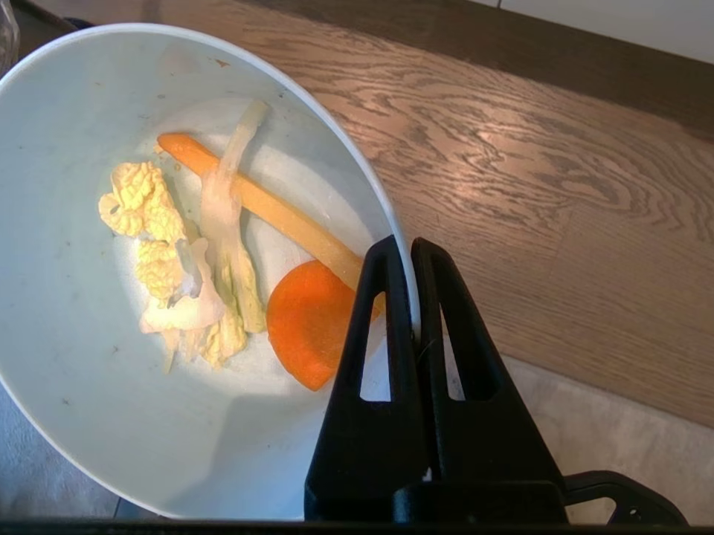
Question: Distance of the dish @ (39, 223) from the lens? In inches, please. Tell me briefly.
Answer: 5.4 inches from the camera.

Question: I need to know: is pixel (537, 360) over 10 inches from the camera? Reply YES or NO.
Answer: YES

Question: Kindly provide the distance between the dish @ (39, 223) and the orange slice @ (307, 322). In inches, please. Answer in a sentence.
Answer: The distance is about 3.2 inches.

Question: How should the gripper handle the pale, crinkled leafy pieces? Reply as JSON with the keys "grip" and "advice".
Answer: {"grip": "gentle", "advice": "Pinch the pieces lightly and lift slowly, since they are thin and could tear or slip."}

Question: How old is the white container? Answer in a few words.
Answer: Can't tell from the photo.

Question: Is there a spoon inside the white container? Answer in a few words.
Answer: No, there's no spoon.

